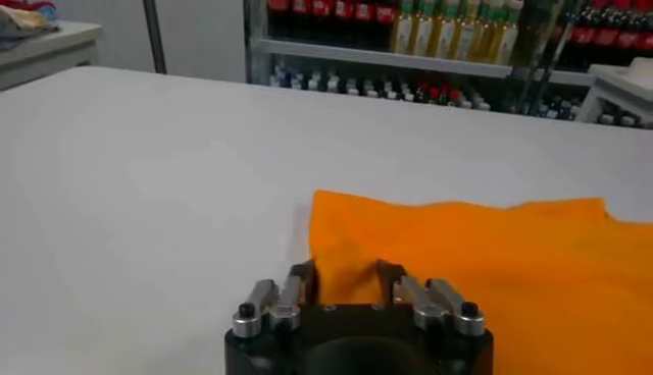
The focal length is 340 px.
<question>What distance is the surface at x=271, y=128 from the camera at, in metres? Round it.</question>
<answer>0.40 metres</answer>
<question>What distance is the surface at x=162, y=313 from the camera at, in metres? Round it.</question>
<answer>0.20 metres</answer>
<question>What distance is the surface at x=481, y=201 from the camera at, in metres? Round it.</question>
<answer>0.31 metres</answer>
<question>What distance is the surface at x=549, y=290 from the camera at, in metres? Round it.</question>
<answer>0.23 metres</answer>
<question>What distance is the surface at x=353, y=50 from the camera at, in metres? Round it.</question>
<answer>1.11 metres</answer>
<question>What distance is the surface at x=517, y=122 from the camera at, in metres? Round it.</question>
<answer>0.47 metres</answer>
